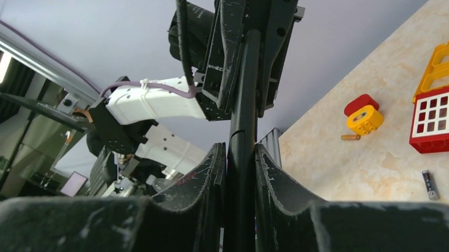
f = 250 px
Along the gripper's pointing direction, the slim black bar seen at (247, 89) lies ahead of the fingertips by 29 mm.
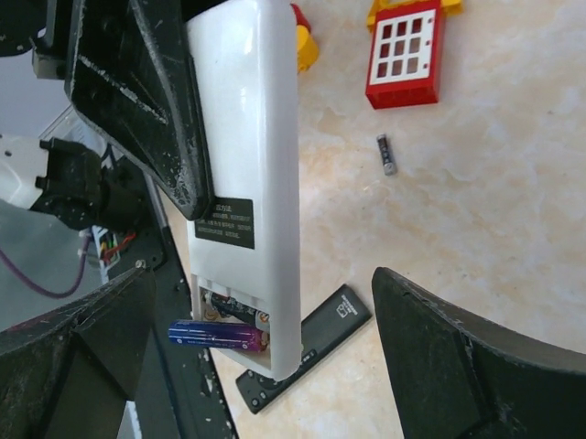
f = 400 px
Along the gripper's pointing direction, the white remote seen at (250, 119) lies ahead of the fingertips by 24 mm.
